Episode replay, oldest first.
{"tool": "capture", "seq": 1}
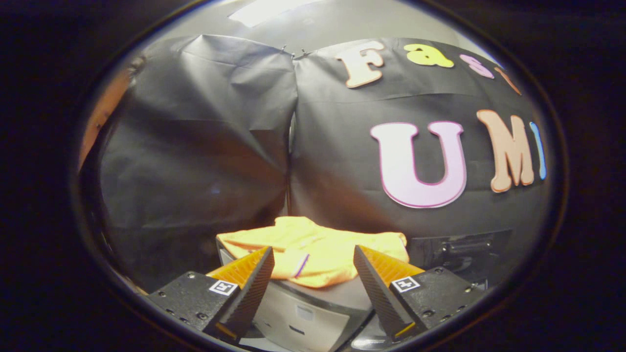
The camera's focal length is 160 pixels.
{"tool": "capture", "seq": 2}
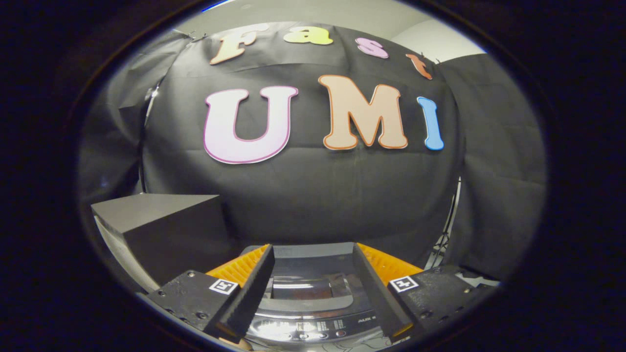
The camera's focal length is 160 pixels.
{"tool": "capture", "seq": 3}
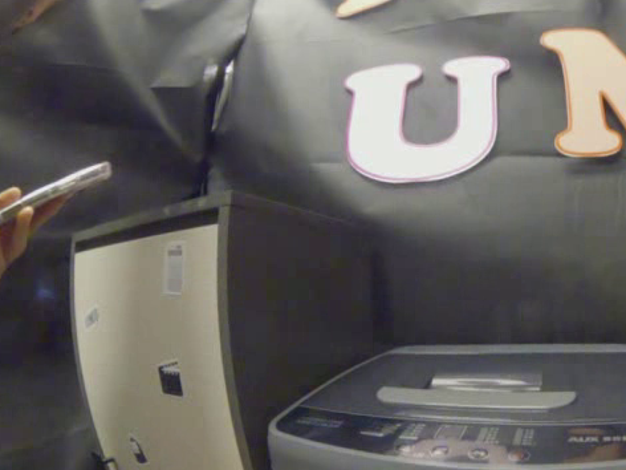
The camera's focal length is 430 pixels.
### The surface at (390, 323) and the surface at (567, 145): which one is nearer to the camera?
surface at (567, 145)

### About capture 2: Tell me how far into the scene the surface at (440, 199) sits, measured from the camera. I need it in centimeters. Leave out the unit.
35.9

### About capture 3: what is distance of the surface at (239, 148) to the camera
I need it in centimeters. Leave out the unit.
56.3

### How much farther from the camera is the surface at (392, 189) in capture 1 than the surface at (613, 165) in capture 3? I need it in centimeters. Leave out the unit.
12.3

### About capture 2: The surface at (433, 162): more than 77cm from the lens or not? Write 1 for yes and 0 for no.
0

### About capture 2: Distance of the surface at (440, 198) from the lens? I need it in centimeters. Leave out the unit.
35.9

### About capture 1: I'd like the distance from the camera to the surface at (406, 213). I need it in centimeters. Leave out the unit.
44.1

